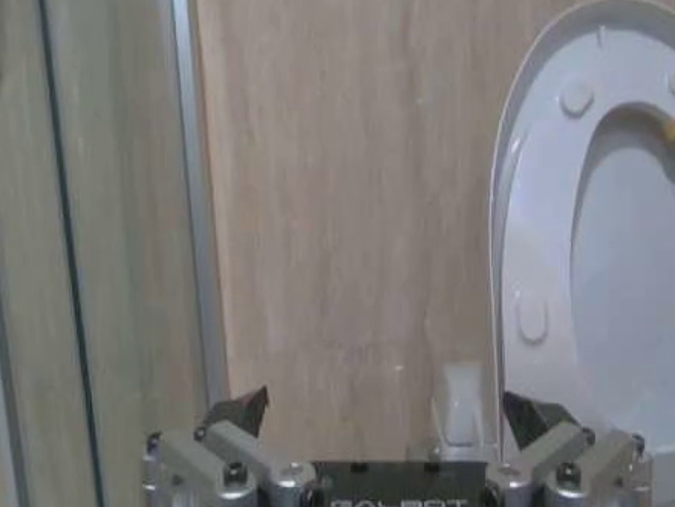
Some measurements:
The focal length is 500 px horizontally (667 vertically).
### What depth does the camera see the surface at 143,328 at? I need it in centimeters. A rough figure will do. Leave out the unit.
74

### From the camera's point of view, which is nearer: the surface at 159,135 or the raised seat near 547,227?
raised seat near 547,227

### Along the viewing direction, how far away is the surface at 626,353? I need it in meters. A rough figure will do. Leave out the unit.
0.60

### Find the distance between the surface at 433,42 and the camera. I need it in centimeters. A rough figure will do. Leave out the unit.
85

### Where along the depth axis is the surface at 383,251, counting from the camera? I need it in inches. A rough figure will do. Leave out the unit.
35

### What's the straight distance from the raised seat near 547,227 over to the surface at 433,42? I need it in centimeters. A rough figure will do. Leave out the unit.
39

